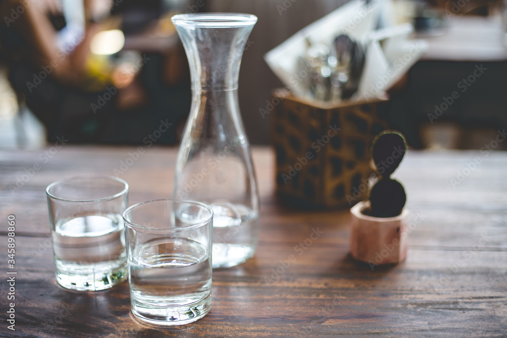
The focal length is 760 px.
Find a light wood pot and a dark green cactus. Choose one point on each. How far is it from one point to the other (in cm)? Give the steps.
Light wood pot: pixel (377, 237), depth: about 79.1 cm
Dark green cactus: pixel (386, 166), depth: about 77.6 cm
Difference in the image plane: about 7.4 cm
Depth difference = 79.1 - 77.6 = 1.5 cm
Straight-line distance = sqrt(difference in the image plane^2 + depth difference^2) = sqrt(7.4^2 + 1.5^2) = 7.6 cm
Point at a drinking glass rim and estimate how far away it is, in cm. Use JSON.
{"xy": [165, 229], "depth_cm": 66.0}
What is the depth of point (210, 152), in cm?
80.7
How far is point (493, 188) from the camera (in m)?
0.992
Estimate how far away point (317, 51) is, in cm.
94.4
